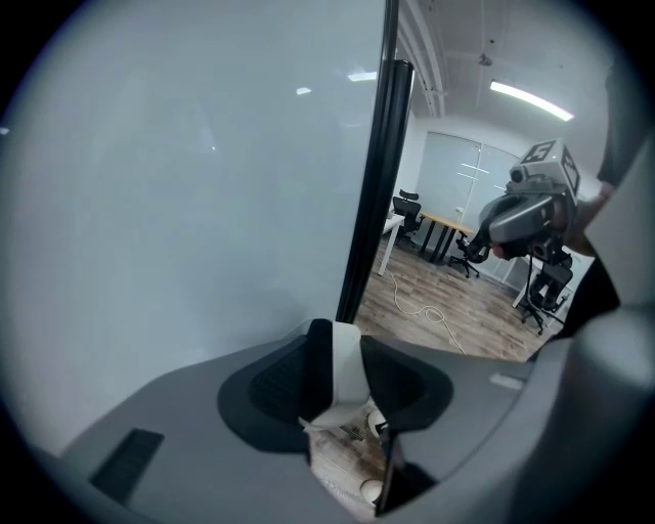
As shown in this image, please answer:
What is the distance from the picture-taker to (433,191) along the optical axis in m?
2.533

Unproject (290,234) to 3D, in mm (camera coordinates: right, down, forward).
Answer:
(-20, -13, 77)

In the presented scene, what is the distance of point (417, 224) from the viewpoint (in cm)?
272.6

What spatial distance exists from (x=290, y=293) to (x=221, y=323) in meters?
0.044

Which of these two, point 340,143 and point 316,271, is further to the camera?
point 316,271

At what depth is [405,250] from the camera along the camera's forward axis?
2.756 metres

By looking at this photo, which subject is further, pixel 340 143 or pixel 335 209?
pixel 335 209

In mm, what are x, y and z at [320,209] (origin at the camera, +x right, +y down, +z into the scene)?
(-5, -30, 88)

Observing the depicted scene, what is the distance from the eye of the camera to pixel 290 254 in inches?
3.24

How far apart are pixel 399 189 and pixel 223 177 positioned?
312.8cm

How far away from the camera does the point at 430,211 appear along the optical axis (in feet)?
8.856

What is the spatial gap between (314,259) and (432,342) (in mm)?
1578

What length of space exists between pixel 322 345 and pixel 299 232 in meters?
0.072

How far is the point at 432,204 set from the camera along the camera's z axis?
2.631 metres

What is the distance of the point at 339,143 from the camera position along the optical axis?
7.5 centimetres

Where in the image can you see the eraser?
(345,372)

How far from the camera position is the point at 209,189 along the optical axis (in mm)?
40
